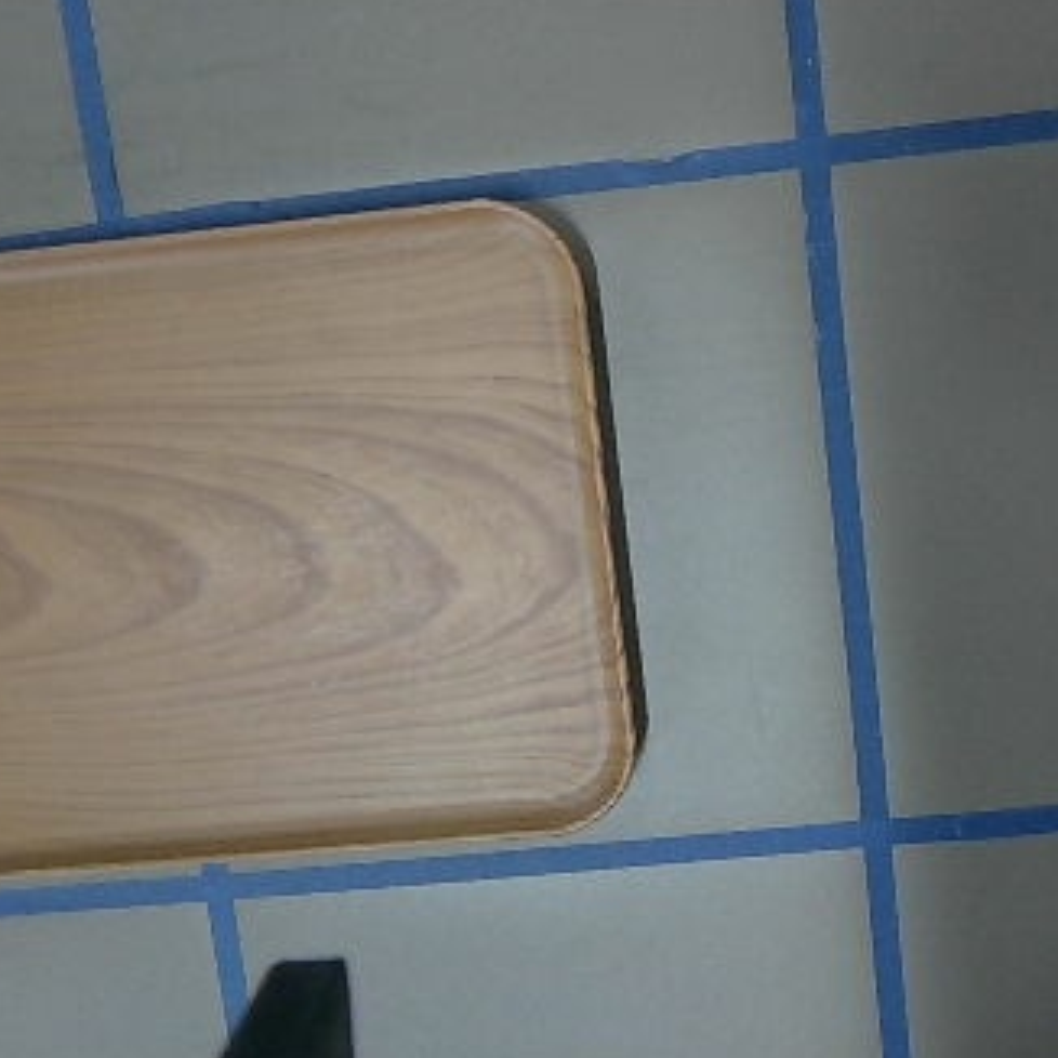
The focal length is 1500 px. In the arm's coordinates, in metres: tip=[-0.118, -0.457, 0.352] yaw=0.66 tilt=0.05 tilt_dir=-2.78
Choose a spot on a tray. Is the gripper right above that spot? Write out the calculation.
Tray: pixel (167, 546)
Going straight down, the gripper lands at: (781, 515)
Gap right in the picture ≈ -0.219 m
Gap up in the picture ≈ -0.006 m
Picture right, in the arm's axes = (cos(yaw), sin(yaw)) = (cos(0.66), sin(0.66)) = (0.790, 0.613)
Picture up, in the arm's axes = (-sin(yaw), cos(yaw)) = (-0.613, 0.790)
Move = gap right × picture right + gap up × picture up = -0.219 × (0.790, 0.613) + (-0.006) × (-0.613, 0.790) = (-0.169, -0.139) m
Goal = tip + move = (-0.118, -0.457) + (-0.169, -0.139) = (-0.287, -0.596) m
Length of the move = √((-0.169)² + (-0.139)²) = 0.219 m
Lined up (within 0.02 m)? 0.219 ≥ 0.02, so no
